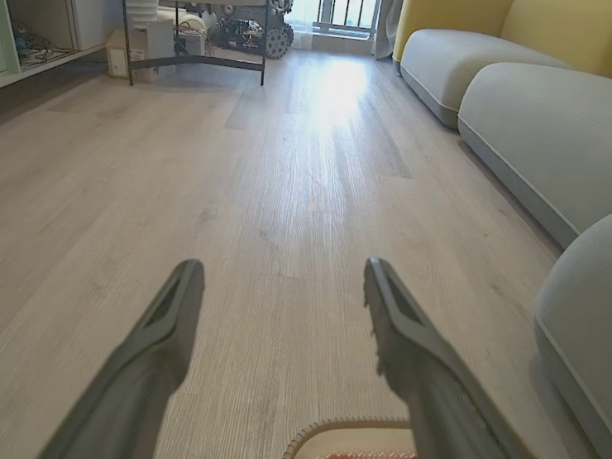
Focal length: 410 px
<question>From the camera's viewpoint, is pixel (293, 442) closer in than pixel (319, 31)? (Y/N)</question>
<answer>Y</answer>
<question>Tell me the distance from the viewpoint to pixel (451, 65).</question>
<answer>approx. 1.90 metres</answer>
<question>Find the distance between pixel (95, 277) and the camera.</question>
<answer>approx. 0.84 metres</answer>
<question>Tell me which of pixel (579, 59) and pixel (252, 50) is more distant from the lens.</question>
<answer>pixel (252, 50)</answer>
